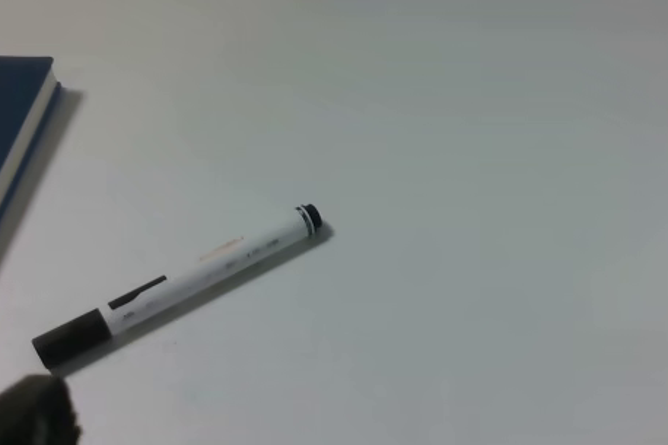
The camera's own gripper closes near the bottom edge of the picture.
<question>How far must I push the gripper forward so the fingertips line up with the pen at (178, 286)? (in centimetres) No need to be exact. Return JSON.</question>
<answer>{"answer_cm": 27}</answer>
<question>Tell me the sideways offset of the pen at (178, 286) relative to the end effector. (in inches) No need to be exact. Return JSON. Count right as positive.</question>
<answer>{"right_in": -4}</answer>
